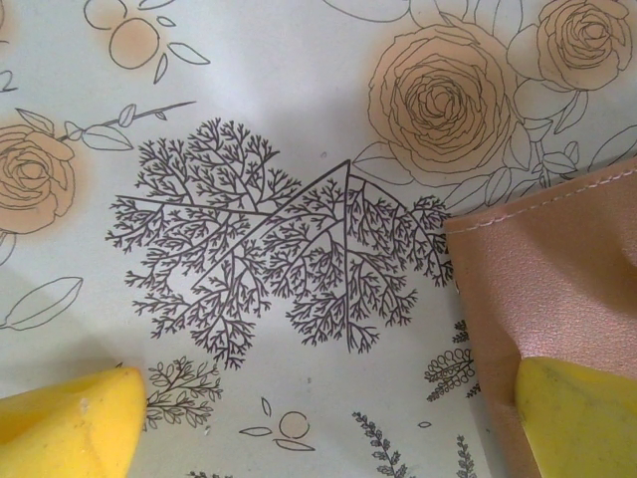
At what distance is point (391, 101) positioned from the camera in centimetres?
9.8

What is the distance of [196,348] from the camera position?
0.314 feet

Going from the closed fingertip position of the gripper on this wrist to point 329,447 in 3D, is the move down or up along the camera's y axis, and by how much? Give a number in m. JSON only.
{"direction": "down", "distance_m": 0.019}

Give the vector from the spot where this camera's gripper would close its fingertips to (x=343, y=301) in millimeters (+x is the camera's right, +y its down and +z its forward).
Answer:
(4, -19, 4)

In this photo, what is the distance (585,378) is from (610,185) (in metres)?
0.05

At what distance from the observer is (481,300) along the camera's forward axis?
0.299 feet

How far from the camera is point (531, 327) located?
0.299 ft

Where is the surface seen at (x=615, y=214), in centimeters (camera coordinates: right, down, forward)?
(7.1, -0.6, 9.3)

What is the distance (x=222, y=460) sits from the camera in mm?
97

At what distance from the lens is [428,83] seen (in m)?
0.10

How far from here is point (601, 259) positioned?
9.2 cm

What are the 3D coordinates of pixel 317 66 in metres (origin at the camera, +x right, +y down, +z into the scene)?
(-0.001, -0.043, 0.097)

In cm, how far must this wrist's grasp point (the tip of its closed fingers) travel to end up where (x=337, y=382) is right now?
0.5

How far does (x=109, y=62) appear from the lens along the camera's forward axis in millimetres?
93

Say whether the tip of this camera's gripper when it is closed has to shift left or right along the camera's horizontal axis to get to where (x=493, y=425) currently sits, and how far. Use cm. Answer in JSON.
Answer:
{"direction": "right", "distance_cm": 4.3}

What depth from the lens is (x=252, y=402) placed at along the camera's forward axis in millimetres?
97

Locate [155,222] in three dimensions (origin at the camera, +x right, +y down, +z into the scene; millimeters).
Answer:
(-41, -4, 95)

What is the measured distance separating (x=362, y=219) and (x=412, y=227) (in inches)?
0.51

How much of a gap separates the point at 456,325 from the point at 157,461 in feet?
0.27

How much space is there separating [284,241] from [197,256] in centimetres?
2.2

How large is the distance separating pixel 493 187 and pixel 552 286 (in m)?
0.03

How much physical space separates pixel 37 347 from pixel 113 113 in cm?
6.0
